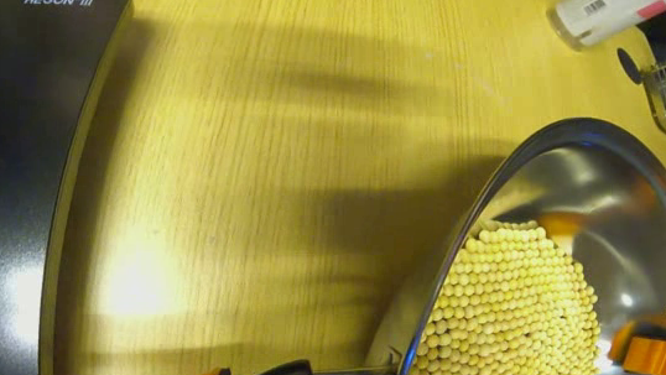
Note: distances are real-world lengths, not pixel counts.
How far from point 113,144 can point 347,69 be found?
13.4 centimetres

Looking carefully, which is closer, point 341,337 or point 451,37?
point 341,337

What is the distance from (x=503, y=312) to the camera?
18.6cm

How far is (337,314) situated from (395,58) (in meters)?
0.172

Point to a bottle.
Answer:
(610, 1)

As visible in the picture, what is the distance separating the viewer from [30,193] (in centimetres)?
10.5

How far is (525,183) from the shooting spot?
7.49 inches

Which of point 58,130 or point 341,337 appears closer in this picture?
point 58,130

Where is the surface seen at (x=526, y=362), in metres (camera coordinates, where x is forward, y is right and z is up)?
(0.181, 0.110, -0.106)

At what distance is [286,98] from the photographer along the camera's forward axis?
0.200m

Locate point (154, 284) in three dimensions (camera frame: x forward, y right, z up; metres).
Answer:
(0.157, -0.079, -0.048)

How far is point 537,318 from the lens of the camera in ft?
0.632

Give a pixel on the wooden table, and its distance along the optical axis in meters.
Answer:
(295, 69), 0.206 meters

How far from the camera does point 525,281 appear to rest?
0.198 m

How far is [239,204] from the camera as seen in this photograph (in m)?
0.179

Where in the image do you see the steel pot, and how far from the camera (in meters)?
[591, 255], 0.216 meters

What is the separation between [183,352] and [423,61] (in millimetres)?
234

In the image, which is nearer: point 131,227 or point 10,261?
point 10,261

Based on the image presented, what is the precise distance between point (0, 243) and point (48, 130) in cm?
4.8

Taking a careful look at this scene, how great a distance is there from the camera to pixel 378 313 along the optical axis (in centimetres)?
19.1
